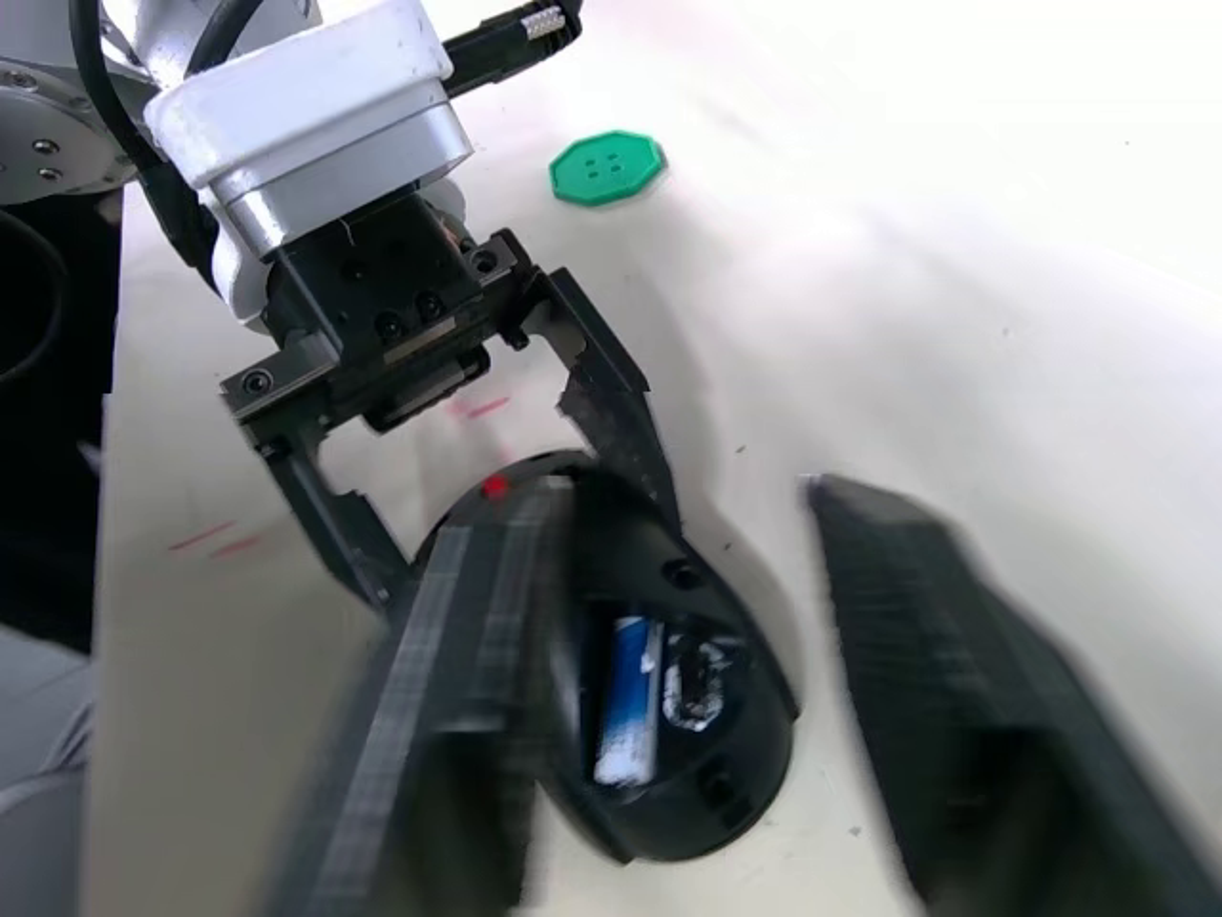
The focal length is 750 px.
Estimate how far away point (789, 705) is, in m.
0.169
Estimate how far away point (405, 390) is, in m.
0.193
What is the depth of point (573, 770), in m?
0.153
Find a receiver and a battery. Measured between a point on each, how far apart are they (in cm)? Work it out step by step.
Receiver: at (694, 715), depth ≈ 15.3 cm
Battery: at (621, 698), depth ≈ 15.7 cm
Gap across the image ≈ 1.5 cm
Depth gap = 15.7 - 15.3 = 0.4 cm
Distance = sqrt(gap across the image^2 + depth gap^2) = sqrt(1.5^2 + 0.4^2) = 1.6 cm
